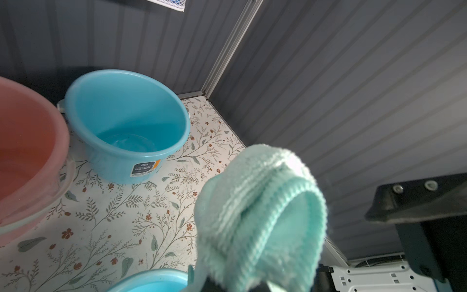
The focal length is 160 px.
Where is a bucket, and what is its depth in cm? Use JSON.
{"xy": [127, 116], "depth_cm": 42.6}
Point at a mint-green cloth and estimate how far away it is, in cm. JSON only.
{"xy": [245, 226], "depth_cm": 7.1}
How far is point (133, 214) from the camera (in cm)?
38.9
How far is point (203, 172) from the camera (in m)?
0.56
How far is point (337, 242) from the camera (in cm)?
73.0
